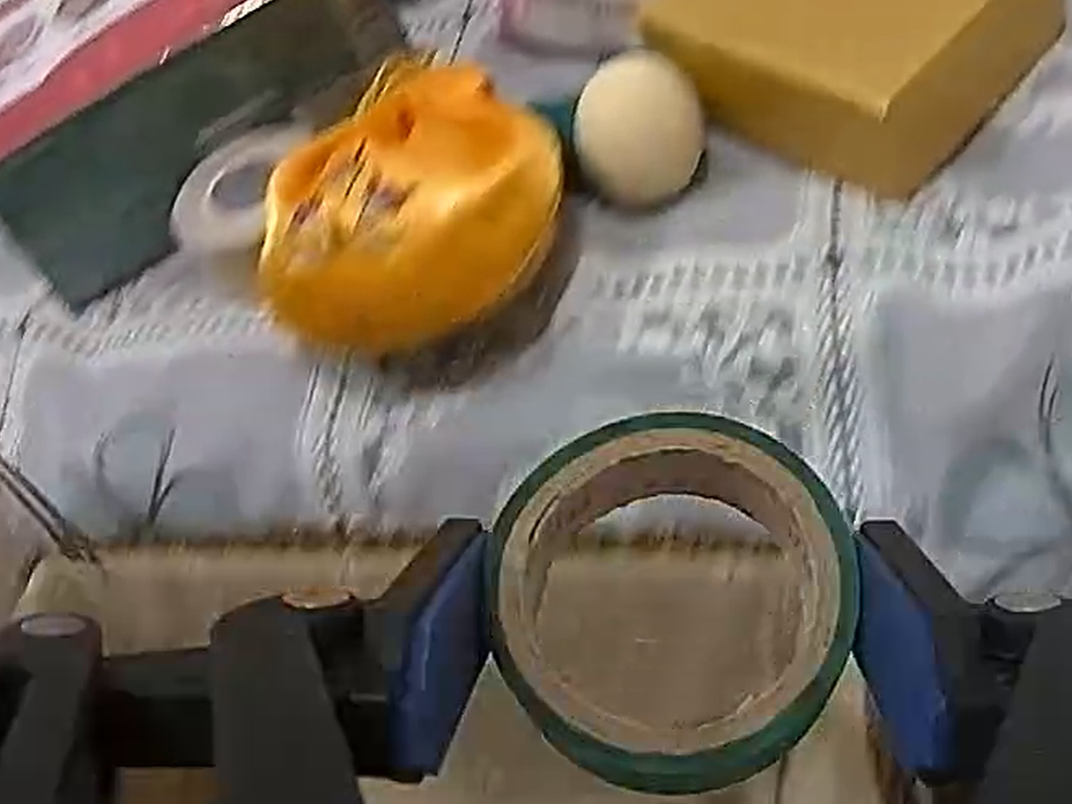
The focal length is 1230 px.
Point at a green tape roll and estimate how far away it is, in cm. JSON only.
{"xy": [672, 596], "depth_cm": 26.8}
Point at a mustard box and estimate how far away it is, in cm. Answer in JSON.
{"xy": [856, 18], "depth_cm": 30.3}
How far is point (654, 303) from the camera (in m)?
0.289
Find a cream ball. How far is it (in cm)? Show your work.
Position in the image: (636, 124)
Edges: (611, 59), (665, 204)
Apparent size = √((665 - 611)² + (204 - 59)²) = 155 px
True size ≈ 4.0 cm
Depth = focal length · true size / apparent size = 1230 · 4.0 / 155 = 31.7 cm
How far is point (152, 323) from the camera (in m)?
0.334
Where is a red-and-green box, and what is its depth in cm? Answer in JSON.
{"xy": [156, 59], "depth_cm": 31.9}
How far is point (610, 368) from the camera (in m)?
0.281
